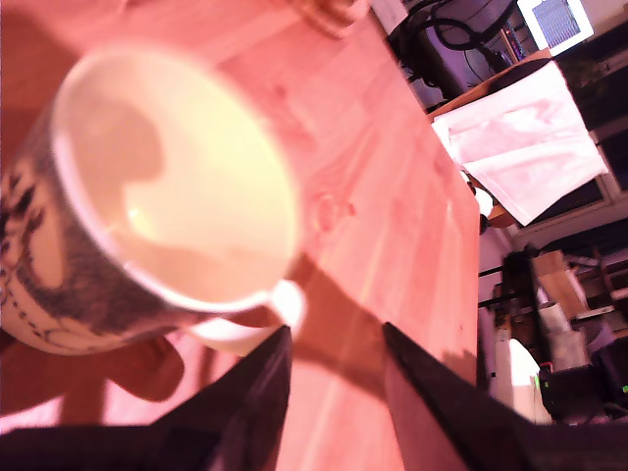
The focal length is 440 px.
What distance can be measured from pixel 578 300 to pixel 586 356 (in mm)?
443

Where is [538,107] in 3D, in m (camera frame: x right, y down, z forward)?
(0.535, -0.343, 1.120)

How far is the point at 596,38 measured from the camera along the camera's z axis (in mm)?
3494

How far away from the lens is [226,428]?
0.08m

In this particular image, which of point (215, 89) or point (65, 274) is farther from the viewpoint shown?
point (215, 89)

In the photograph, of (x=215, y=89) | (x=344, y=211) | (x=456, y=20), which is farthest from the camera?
(x=456, y=20)

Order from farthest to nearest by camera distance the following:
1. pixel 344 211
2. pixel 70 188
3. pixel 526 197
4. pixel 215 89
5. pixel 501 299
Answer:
pixel 501 299 > pixel 526 197 > pixel 344 211 > pixel 215 89 > pixel 70 188

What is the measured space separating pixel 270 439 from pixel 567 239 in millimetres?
4230

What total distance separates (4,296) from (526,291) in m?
2.69

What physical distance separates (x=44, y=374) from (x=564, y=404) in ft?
1.83

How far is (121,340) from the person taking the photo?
0.13m

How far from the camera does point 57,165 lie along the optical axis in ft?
0.30

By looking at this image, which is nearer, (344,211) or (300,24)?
(344,211)

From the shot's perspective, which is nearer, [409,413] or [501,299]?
[409,413]

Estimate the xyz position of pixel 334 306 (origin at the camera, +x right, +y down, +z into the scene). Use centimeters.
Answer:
(0.7, 4.3, 30.6)

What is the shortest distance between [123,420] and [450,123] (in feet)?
3.81

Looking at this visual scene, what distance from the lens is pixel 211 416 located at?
0.269ft

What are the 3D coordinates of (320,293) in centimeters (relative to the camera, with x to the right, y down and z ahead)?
(-0.3, 3.4, 29.9)

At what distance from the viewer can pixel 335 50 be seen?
18.66 inches

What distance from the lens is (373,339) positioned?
33.0 centimetres

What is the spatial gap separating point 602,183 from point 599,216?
0.989ft

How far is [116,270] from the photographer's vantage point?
9.9 centimetres

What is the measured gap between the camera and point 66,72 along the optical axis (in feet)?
0.67
